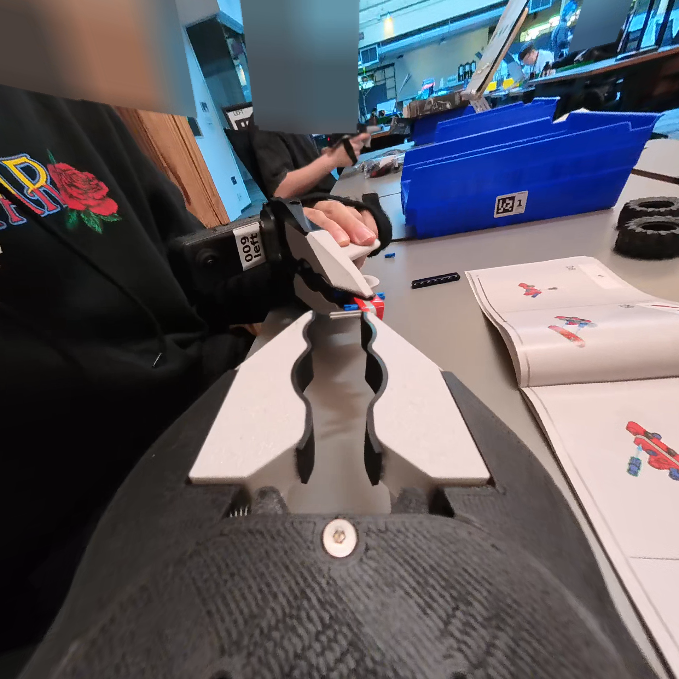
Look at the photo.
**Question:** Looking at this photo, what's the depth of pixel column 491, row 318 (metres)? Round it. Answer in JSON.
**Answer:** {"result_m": 0.26}

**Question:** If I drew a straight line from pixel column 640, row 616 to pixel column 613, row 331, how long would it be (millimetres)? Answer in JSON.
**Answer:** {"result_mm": 153}

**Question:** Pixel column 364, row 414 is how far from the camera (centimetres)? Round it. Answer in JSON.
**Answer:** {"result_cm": 21}

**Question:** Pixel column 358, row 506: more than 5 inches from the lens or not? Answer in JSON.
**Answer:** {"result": true}

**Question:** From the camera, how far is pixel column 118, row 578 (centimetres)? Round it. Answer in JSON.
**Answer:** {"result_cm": 5}

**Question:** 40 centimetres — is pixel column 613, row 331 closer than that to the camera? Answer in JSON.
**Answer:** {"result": true}

